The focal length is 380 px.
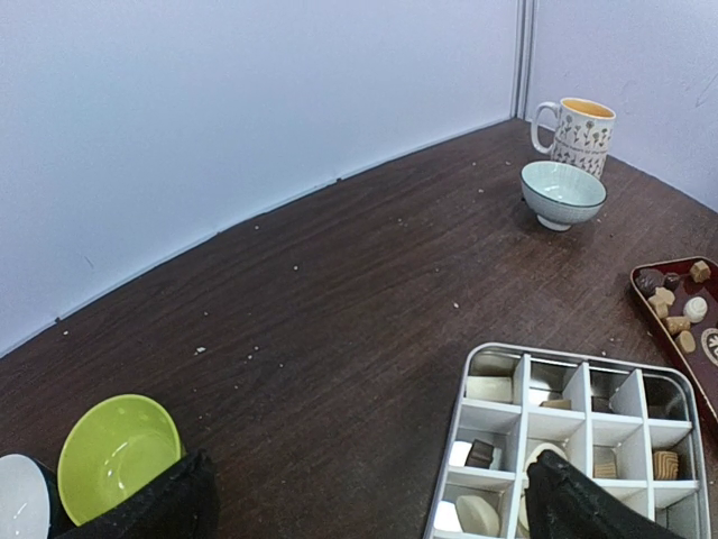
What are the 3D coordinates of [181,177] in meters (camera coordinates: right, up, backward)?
(-0.243, 0.133, -0.435)

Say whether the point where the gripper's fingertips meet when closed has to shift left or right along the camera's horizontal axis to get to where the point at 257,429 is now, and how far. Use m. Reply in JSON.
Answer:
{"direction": "left", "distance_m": 0.090}

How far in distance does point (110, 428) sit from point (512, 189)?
555 millimetres

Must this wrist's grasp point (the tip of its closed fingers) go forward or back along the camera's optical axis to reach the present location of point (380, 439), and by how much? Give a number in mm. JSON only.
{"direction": "forward", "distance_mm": 173}

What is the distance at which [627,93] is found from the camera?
55.6 cm

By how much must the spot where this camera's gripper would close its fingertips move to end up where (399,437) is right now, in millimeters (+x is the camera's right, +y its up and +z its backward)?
(22, -64, -173)

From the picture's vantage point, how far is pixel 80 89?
30.0cm

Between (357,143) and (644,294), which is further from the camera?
(357,143)

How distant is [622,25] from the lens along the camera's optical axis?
48.7cm

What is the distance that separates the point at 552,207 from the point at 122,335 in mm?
503

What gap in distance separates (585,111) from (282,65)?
45.2 cm

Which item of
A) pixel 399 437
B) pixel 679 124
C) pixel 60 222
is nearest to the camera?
pixel 399 437

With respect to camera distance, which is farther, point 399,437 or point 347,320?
point 347,320

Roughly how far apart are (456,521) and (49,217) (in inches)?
20.52

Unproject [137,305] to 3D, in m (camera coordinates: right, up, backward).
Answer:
(-0.275, -0.030, -0.391)

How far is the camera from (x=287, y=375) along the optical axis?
0.314m

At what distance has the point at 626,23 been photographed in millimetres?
478

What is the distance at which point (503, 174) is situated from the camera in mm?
544

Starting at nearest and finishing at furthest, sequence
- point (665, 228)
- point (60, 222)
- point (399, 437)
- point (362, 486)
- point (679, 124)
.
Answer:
point (362, 486) < point (399, 437) < point (60, 222) < point (665, 228) < point (679, 124)

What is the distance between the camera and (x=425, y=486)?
0.237 m

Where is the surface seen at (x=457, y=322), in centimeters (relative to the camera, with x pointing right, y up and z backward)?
(8.1, -3.9, -34.3)

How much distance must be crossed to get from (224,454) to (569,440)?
0.841ft

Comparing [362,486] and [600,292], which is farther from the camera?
[600,292]

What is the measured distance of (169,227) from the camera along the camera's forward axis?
45.8 cm

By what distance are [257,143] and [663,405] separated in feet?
1.774

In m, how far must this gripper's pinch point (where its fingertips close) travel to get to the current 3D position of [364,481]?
0.174

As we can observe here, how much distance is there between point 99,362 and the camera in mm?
330
